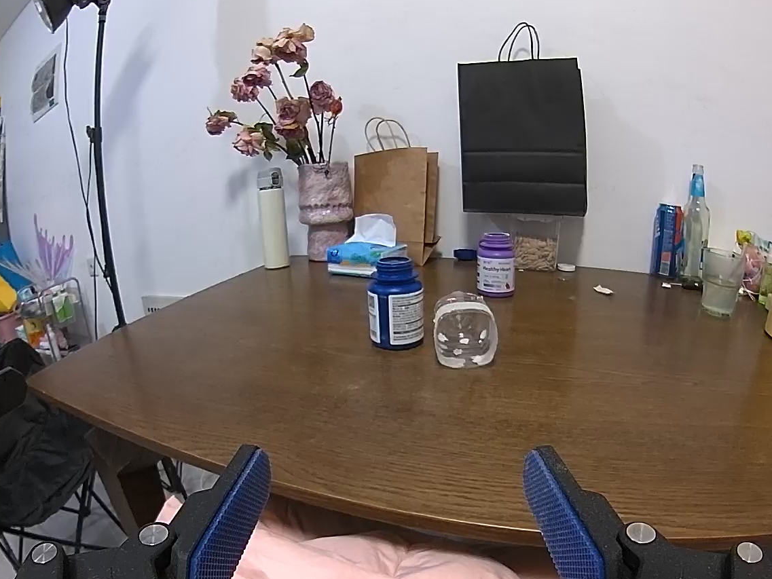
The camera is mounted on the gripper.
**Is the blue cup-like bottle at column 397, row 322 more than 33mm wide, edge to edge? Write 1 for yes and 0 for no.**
1

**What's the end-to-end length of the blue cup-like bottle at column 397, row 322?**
105mm

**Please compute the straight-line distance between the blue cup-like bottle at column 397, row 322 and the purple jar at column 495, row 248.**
266mm

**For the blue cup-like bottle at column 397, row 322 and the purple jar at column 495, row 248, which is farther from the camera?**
the purple jar

